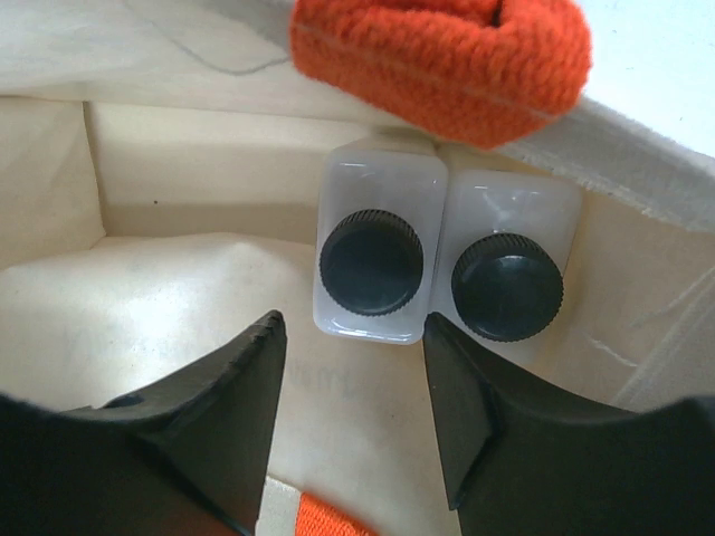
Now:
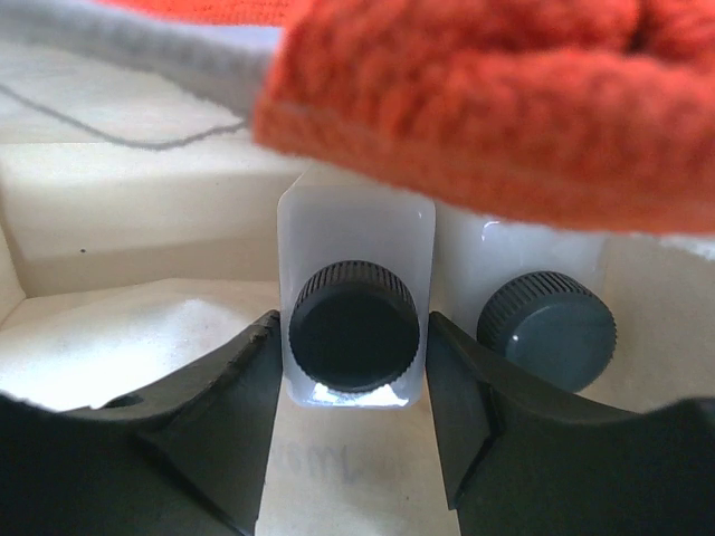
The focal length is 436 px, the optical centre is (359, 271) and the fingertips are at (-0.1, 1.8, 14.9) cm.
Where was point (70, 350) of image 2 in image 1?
[140, 272]
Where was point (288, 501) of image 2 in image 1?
[297, 409]
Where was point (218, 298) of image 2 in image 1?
[263, 245]
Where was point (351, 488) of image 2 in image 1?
[349, 402]
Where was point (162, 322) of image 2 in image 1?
[215, 259]
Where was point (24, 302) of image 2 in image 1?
[103, 238]
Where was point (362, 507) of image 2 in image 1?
[355, 418]
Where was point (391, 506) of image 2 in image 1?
[378, 420]
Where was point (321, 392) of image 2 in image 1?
[339, 313]
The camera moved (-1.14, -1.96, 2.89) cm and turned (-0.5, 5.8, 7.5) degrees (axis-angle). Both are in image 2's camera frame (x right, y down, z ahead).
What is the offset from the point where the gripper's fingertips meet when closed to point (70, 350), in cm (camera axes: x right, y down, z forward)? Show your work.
Same point in image 1: (140, 272)
Lens distortion: small
With the camera's turn undone = (140, 272) rotated by (0.5, -5.8, -7.5) degrees = (84, 301)
Shift in y = 301 - 350 = -49 px
Pixels from centre = 301 - 271 = 30 px
Depth = (focal length * move down - pixels from centre * move ahead) / shift = (436 * (-1.96) - 30 * 2.89) / (-49) = (-854.56 - 86.7) / (-49) = -941.26 / (-49) = 19.2 cm
Right of the camera: about -12.9 cm
Down from the camera: about 3.5 cm
From the fingertips = (right, down, depth) - fingertips = (-12.9, 3.5, 19.2) - (-0.1, 1.8, 14.9) = (-12.8, 1.7, 4.3) cm
Between the fingers? no
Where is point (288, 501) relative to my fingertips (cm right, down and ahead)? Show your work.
Same point in image 1: (297, 409)
Lens distortion: small
With the camera's turn undone = (297, 409) rotated by (0.5, -5.8, -7.5) degrees = (270, 417)
Shift in y = 417 - 501 = -84 px
Pixels from centre = 417 - 271 = 146 px
Depth = (focal length * move down - pixels from centre * move ahead) / shift = (436 * (-1.96) - 146 * 2.89) / (-84) = (-854.56 - 421.94) / (-84) = -1276.5 / (-84) = 15.2 cm
Right of the camera = (x - centre x) * depth / focal length = (288 - 359) * 15.2 / 436 = -2.5 cm
Down from the camera = (y - centre y) * depth / focal length = (501 - 271) * 15.2 / 436 = 8.0 cm
From the fingertips = (right, down, depth) - fingertips = (-2.5, 8.0, 15.2) - (-0.1, 1.8, 14.9) = (-2.4, 6.2, 0.3) cm
Between the fingers? no
